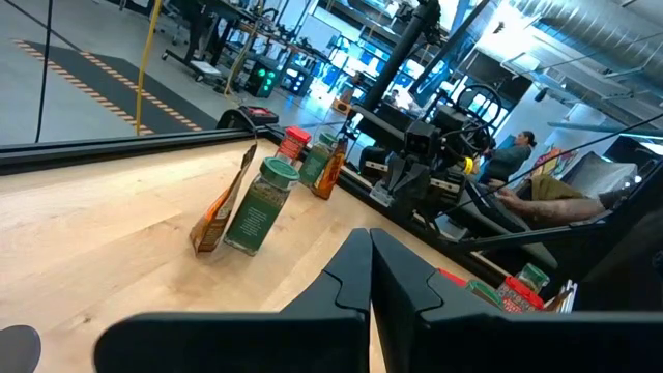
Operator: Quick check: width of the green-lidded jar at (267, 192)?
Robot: 4.1 cm.
